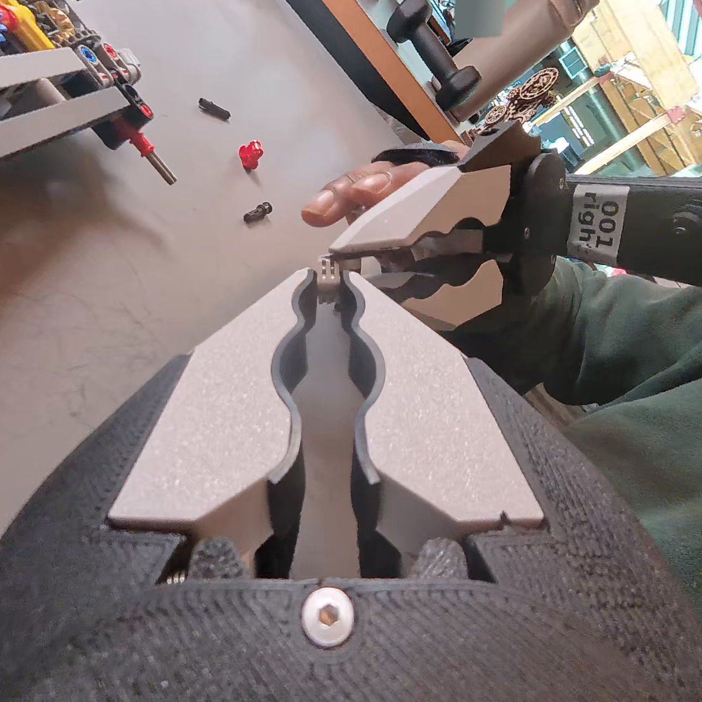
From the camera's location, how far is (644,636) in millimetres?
57

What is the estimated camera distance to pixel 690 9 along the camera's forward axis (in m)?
4.560

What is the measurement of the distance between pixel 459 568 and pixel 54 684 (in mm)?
47

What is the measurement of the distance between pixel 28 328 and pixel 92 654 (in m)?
0.121

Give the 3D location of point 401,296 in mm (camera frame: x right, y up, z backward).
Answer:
(19, 22, -165)

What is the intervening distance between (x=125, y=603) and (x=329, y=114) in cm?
48.3

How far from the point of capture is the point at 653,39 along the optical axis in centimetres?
484.8

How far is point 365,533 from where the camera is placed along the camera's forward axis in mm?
204

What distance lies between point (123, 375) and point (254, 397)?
0.299ft

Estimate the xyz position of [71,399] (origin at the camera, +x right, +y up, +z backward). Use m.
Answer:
(-0.088, -0.014, -0.136)

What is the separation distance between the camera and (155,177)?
208 mm

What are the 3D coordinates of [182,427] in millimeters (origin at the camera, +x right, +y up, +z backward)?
(-30, -13, -79)

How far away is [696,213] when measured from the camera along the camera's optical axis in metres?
0.189

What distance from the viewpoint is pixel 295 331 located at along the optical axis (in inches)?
4.04

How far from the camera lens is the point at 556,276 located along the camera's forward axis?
393 millimetres

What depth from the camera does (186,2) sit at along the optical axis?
1.043 feet
